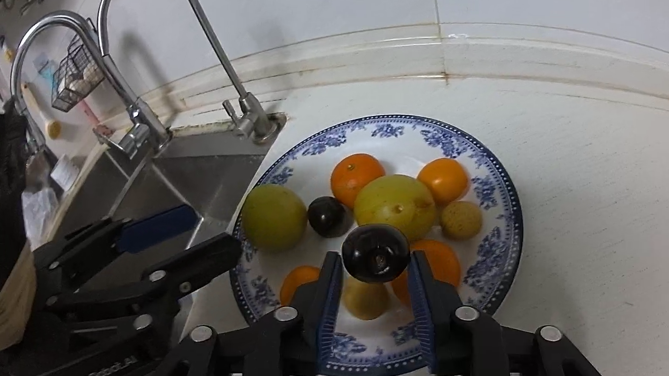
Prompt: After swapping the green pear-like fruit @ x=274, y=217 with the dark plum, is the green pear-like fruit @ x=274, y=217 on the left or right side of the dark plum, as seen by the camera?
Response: Right.

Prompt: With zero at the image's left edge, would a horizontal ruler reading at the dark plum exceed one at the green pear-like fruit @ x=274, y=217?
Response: Yes.

